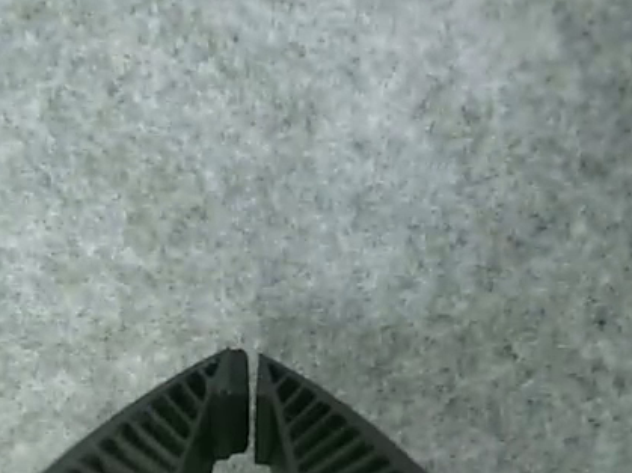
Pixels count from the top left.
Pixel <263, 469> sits thirteen centimetres from the camera.
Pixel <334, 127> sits fourteen centimetres from the camera.
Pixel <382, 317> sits fourteen centimetres from the camera.
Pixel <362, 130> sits fourteen centimetres from the camera.
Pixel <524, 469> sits fourteen centimetres from the camera.
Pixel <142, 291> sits fourteen centimetres from the camera.
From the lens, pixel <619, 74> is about fifteen centimetres away.
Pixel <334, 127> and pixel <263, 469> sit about seven centimetres from each other.
